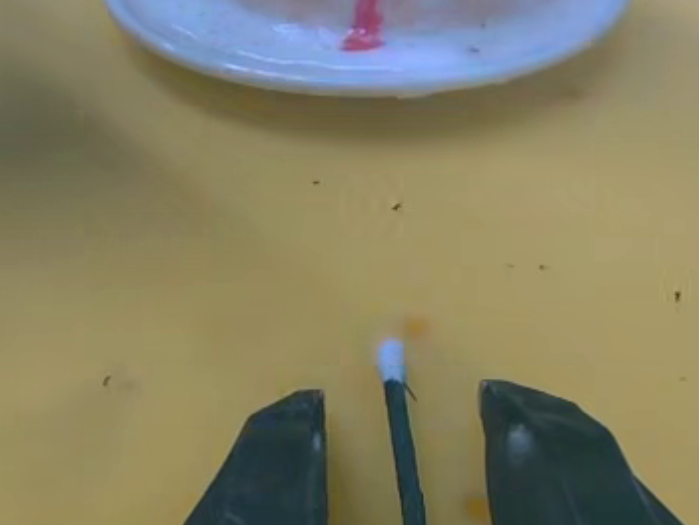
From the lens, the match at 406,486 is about 0.097 m away.
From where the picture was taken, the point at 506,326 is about 0.118 m away.
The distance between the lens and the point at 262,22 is 0.162 m.
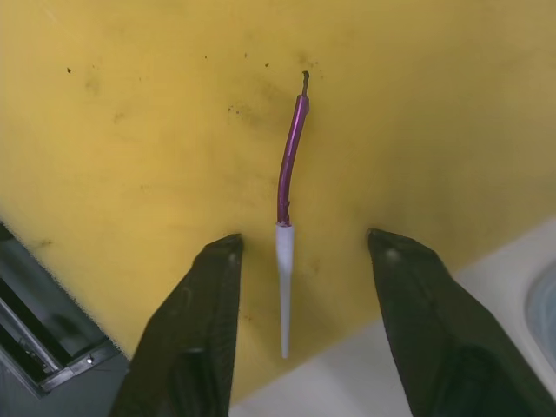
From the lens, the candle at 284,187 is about 0.095 m away.
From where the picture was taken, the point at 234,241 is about 0.093 m away.
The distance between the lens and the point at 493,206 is 0.101 m.
